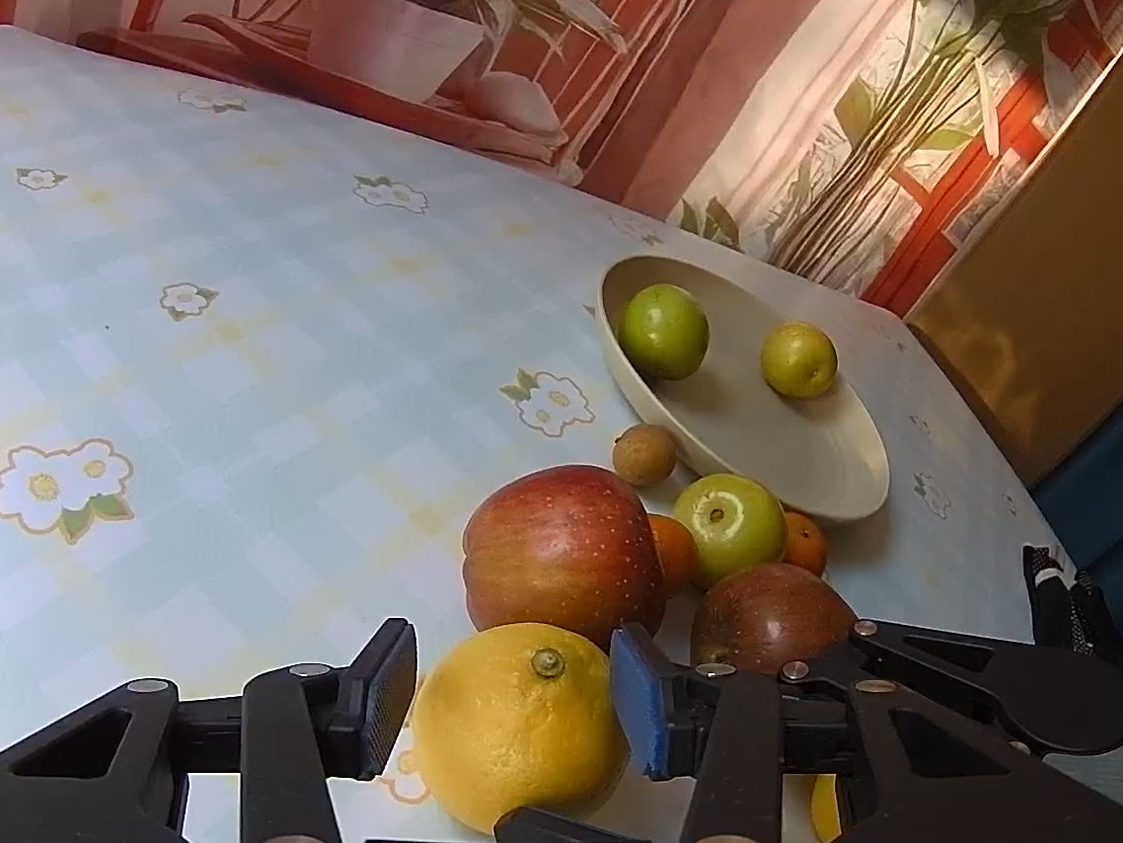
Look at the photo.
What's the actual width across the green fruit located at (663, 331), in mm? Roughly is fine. 45
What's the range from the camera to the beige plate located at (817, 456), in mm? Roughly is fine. 404
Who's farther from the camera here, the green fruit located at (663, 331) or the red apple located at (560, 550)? green fruit
